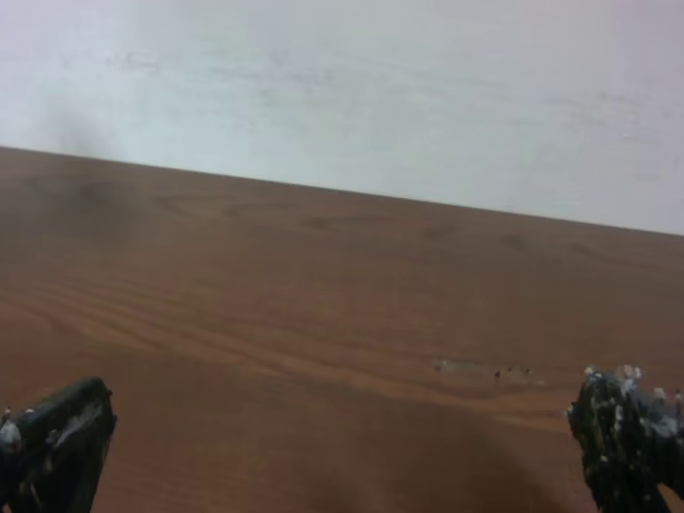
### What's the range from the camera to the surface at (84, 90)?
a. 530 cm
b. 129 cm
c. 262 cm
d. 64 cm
d

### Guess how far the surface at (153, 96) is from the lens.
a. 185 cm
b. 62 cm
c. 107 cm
b

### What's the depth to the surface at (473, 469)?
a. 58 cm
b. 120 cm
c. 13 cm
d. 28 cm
d

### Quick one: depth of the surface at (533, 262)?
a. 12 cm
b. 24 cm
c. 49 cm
c

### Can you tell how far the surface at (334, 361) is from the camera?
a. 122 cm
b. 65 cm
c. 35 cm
c

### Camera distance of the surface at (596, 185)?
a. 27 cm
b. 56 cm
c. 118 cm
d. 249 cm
b

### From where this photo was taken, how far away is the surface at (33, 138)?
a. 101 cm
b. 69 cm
b

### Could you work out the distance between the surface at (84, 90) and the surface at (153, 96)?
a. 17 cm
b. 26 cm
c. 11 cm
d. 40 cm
c

